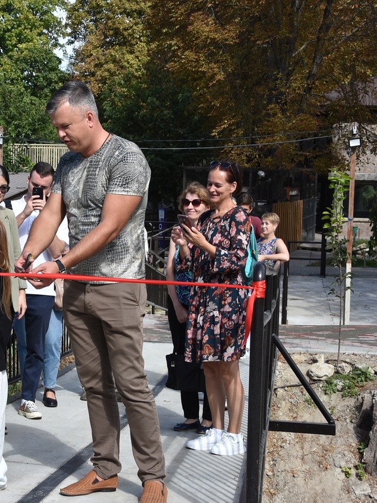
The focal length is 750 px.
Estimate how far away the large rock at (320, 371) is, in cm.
882.8
